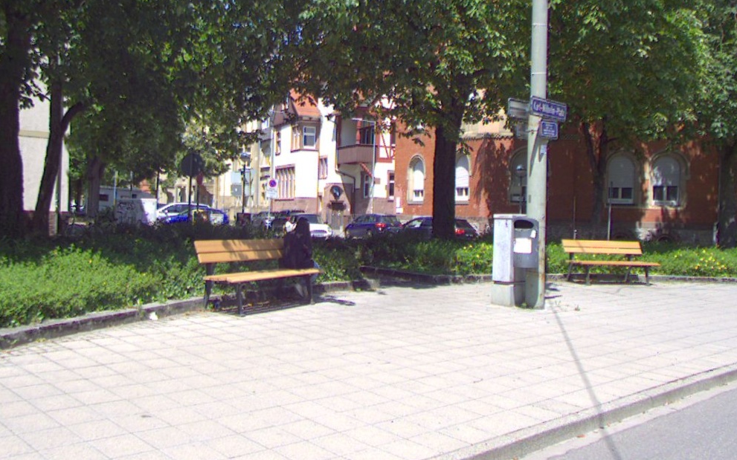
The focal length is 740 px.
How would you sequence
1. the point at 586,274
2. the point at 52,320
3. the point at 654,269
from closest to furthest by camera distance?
the point at 52,320 < the point at 586,274 < the point at 654,269

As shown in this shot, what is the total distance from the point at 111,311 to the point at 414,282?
22.5 feet

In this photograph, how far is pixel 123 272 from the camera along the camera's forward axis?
8.19 m

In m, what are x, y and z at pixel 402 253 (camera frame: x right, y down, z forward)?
(0.70, 0.48, 16.40)

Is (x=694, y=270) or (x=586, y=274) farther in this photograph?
(x=694, y=270)

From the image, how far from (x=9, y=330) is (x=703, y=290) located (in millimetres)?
13154

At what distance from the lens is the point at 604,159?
34.7 meters

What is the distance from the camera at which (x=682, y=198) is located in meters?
38.1

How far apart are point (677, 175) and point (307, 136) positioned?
3269 cm

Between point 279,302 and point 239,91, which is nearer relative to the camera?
point 279,302

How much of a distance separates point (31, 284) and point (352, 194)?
2052 inches

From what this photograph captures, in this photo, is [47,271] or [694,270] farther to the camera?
[694,270]

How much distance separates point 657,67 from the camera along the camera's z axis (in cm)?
1695

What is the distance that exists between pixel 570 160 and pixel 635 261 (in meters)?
22.7

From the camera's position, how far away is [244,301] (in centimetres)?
950

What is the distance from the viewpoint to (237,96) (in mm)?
14933

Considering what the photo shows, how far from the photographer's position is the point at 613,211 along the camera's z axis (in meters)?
38.0

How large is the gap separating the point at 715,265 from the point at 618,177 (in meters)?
21.1

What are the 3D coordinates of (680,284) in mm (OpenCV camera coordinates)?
(6138, 1051, 16028)

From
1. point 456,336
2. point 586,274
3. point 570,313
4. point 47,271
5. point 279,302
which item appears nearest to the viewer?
point 47,271

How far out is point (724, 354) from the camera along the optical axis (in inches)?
341

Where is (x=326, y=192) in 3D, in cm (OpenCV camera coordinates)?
(-353, -293, 5916)

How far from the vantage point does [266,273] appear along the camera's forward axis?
8891 mm
